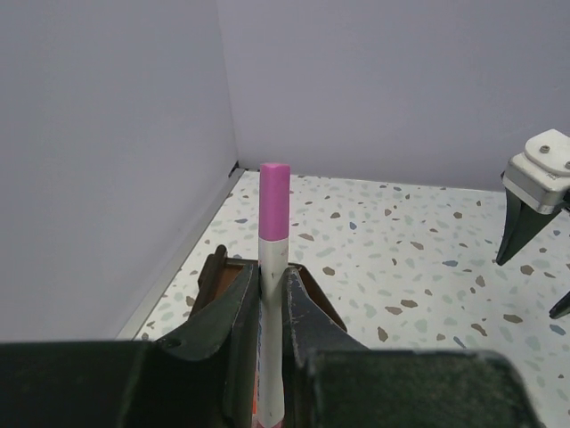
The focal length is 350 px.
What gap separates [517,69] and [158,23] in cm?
55.7

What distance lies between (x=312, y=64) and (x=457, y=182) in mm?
368

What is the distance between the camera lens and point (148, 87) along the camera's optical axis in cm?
44.9

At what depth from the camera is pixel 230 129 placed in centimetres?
72.5

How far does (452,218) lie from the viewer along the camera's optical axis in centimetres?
57.1

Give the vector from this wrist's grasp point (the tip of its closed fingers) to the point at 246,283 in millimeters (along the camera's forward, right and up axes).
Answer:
(-22, -8, 0)

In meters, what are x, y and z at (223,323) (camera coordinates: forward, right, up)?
(0.087, -0.017, -0.027)

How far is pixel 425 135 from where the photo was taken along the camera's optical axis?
65.7 cm

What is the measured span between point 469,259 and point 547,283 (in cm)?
9.5

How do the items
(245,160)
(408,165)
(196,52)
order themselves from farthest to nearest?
1. (245,160)
2. (408,165)
3. (196,52)

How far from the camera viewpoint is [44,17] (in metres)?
0.30

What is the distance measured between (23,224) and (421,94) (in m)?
0.61

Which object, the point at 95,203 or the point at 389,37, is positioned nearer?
the point at 95,203

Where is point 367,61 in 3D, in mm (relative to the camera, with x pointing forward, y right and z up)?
(607, 135, 272)

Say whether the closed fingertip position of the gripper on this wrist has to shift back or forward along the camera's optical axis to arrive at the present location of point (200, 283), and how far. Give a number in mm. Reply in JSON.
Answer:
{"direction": "forward", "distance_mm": 147}

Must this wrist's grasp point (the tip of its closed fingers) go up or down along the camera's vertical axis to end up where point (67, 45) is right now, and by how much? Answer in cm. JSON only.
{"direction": "up", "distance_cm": 18.4}

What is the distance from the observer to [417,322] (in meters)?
0.41

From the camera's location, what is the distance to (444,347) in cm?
38.1

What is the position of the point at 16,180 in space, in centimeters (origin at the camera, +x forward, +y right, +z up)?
(28.8, -23.0, 3.0)

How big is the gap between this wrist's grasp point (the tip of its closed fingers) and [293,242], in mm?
391

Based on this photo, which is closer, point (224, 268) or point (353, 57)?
point (224, 268)

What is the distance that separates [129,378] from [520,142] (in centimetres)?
74.8

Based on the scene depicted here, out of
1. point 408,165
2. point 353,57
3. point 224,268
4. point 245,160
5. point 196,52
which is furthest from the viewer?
point 245,160

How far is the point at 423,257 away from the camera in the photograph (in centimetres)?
50.0

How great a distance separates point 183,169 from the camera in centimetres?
55.8

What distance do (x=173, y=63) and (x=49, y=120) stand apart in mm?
234
